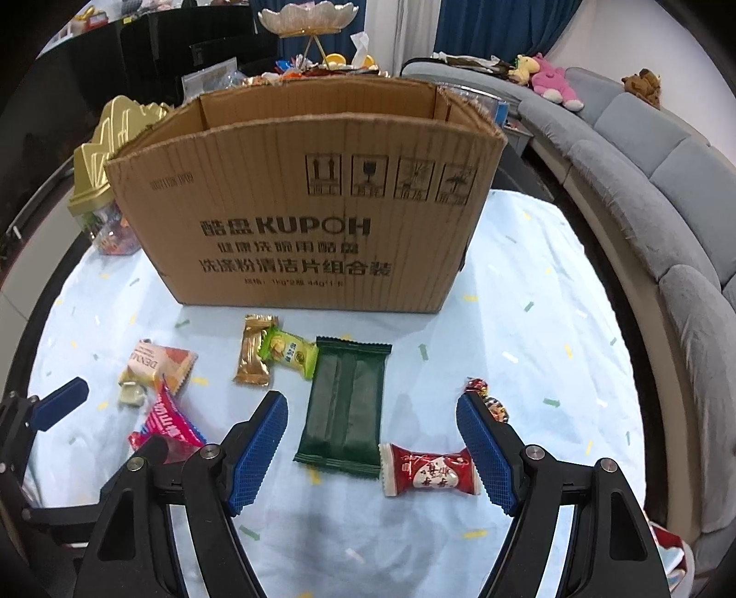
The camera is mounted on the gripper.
The distance from the camera to pixel 401,215 comes out to 5.6 inches.
Pixel 397,252 appears at a camera distance of 6.6 inches.
The z-distance from the camera to pixel 293,384 is 7.5 inches.
In this image, the depth of pixel 318,236 is roughly 6.1 inches.
